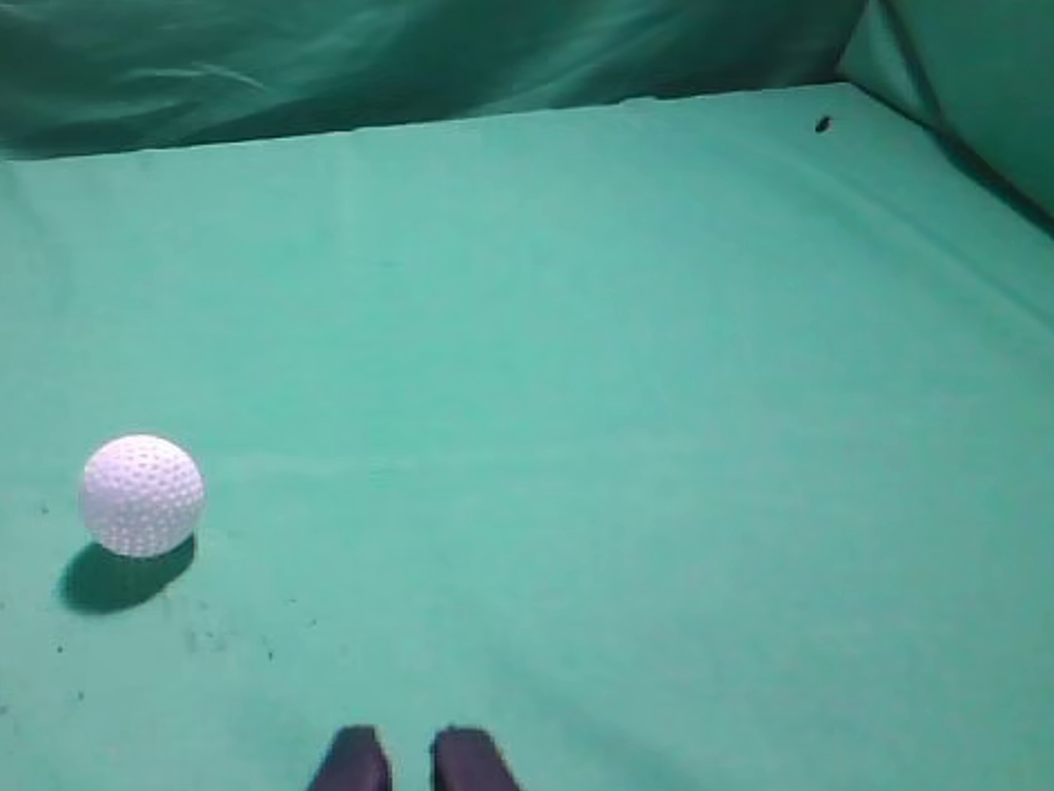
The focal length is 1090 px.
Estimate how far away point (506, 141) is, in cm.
61.0
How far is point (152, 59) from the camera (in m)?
0.657
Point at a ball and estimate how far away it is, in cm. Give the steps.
Position in the image: (141, 493)
Opposite edges: (81, 496), (203, 496)
Size in pixels = 203 − 81 = 122 px
Physical size ≈ 3.8 cm
Distance from the camera = focal length × physical size / size in pixels = 1090 × 3.8 / 122 = 34.0 cm
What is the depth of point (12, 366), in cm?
47.5
